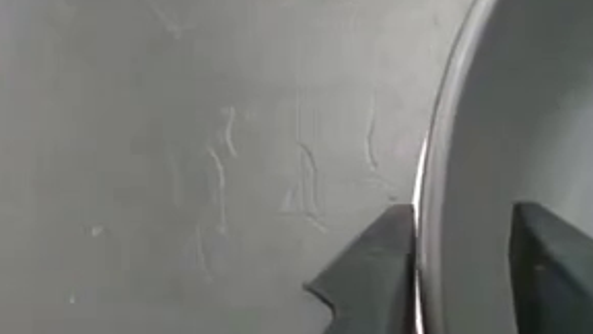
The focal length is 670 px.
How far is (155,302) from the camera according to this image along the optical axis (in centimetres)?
25.9

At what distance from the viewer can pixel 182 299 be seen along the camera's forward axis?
10.15 inches

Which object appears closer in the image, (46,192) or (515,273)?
(515,273)

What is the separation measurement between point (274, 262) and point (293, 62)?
0.080 m

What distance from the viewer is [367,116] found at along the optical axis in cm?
26.4

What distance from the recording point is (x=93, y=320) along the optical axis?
260 mm

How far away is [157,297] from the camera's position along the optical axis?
0.259m

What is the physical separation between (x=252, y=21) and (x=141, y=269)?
106 millimetres

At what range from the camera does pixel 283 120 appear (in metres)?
0.268

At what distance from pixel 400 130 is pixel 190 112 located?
0.084 meters

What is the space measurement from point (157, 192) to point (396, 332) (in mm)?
203

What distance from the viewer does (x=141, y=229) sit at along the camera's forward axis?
10.43 inches

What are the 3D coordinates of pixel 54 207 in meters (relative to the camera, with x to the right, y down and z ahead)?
(-0.090, 0.015, 0.271)

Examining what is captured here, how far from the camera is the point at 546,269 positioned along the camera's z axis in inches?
3.24

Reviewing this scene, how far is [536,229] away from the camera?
0.091 metres

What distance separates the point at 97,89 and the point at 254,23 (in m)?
0.067

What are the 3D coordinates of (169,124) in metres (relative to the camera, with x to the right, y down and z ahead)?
(-0.049, -0.017, 0.272)

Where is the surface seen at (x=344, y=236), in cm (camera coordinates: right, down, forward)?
(1.9, 2.6, 25.6)

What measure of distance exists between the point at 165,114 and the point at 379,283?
210 mm
